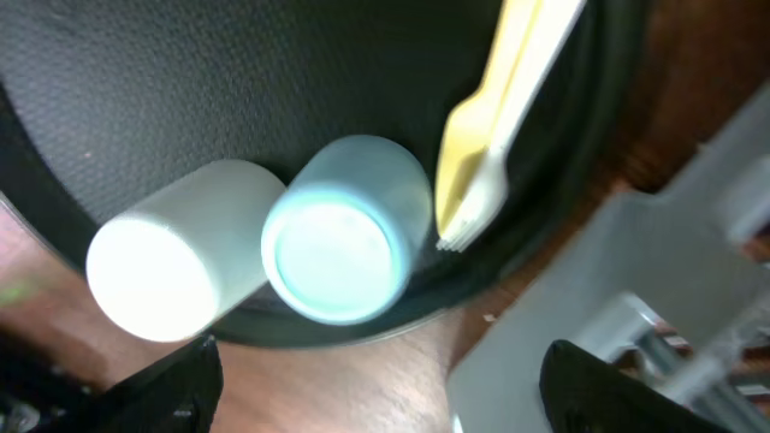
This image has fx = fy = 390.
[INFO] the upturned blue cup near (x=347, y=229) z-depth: 13.9 cm.
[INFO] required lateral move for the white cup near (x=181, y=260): Left.
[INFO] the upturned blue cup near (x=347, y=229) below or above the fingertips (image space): Above.
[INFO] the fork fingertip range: 13.5 cm.
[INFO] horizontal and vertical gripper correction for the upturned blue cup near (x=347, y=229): Left 1.2 cm, then up 0.9 cm.
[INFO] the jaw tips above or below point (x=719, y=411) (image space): Above.
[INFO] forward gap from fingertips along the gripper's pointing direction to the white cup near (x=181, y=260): 5.7 cm.
